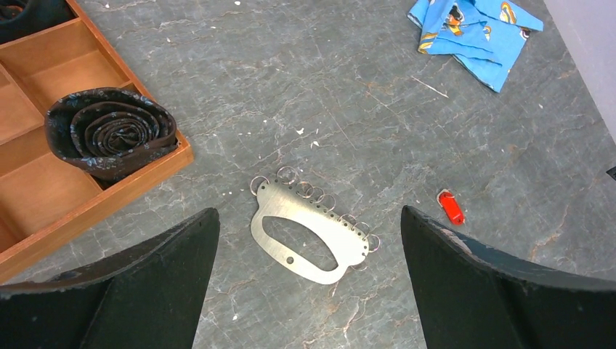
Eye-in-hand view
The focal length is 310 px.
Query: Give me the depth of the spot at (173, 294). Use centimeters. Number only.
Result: 9.8
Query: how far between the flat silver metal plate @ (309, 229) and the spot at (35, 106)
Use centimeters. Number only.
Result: 29.3
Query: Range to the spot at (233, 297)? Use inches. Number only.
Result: 12.9
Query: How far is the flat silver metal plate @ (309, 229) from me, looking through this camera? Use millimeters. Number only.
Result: 371
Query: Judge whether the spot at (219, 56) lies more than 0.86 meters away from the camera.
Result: no
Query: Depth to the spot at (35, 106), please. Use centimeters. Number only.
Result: 28.5
